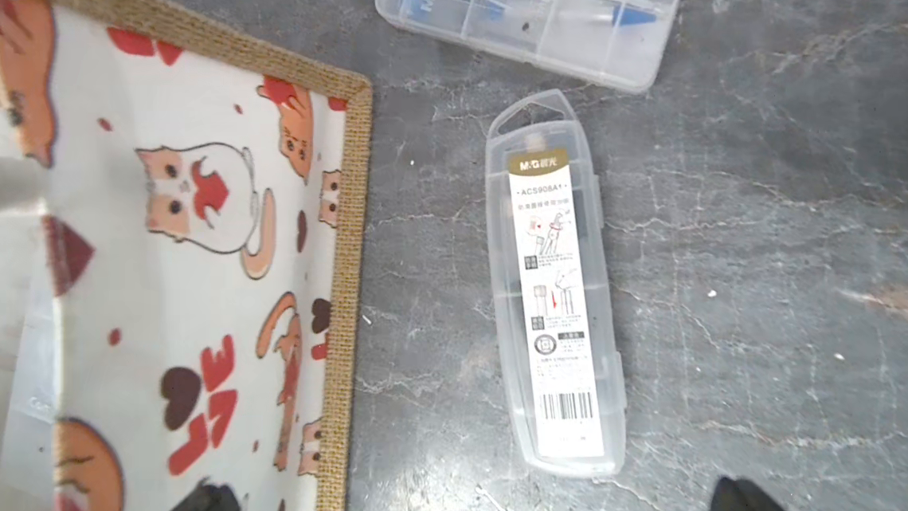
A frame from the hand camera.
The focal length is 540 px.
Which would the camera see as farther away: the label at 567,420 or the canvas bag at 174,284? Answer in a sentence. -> My answer is the label.
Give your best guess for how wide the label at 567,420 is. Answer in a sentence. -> That'd be about 0.9 inches.
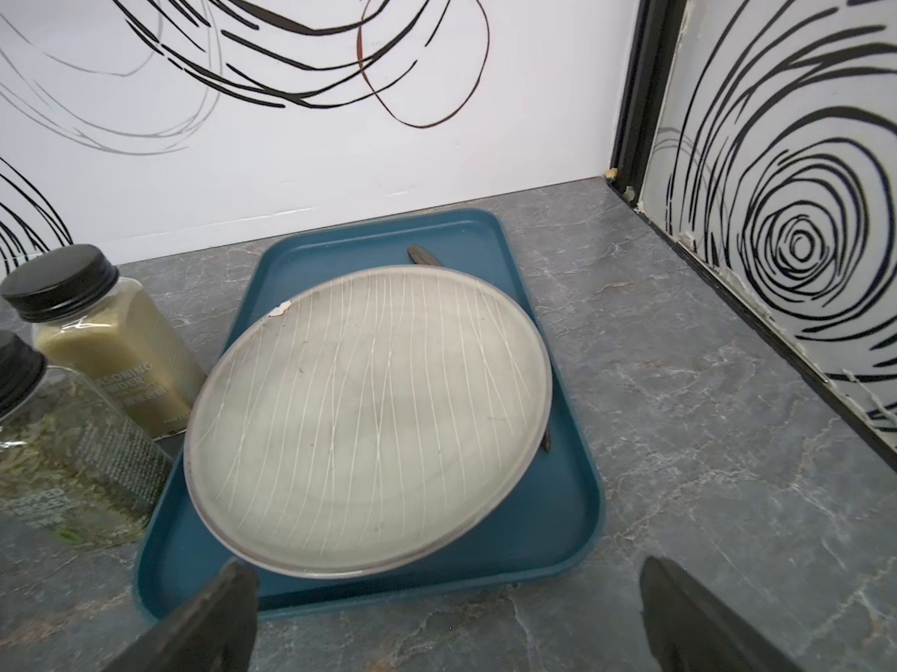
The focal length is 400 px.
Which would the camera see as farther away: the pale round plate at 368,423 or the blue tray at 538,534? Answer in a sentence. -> My answer is the pale round plate.
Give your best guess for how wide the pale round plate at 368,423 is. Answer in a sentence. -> That'd be about 7.7 inches.
